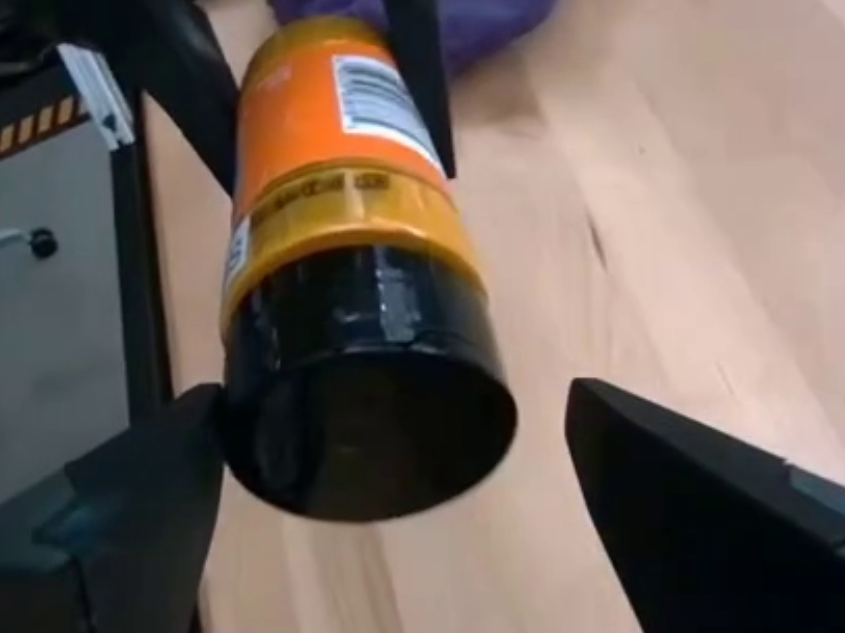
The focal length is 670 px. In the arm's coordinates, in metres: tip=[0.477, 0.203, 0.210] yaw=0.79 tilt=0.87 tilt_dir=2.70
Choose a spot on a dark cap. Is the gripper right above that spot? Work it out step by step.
Dark cap: pixel (368, 397)
Where the gripper would land: (395, 410)
Error right in the image ≈ 0.001 m
Error up in the image ≈ -0.002 m
Image right, in the arm's axes = (cos(yaw), sin(yaw)) = (cos(0.79), sin(0.79)) = (0.704, 0.710)
Image up, in the arm's axes = (-sin(yaw), cos(yaw)) = (-0.710, 0.704)
Move = error right * image right + error up * image up = 0.001 * (0.704, 0.710) + (-0.002) * (-0.710, 0.704) = (0.002, -0.001) m
Target = tip + move = (0.477, 0.203) + (0.002, -0.001) = (0.479, 0.202) m
Length of the move = sqrt(0.002^2 + (-0.001)^2) = 0.002 m
Lined up (within 0.02 m)? 0.002 < 0.02, so yes
